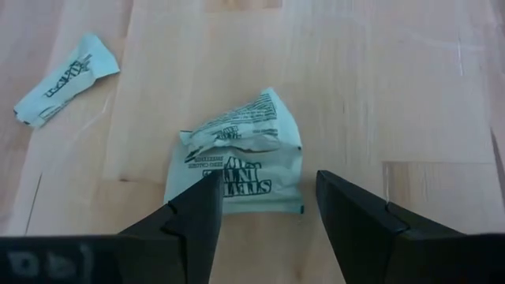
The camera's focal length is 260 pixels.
which way to nudge the arm for the pale green-and-white packet, left or right
=> Confirmed: left.
How far above or below the gripper's pointing line does the pale green-and-white packet sit in the in-hand camera?
=> Roughly 0.8 centimetres up.
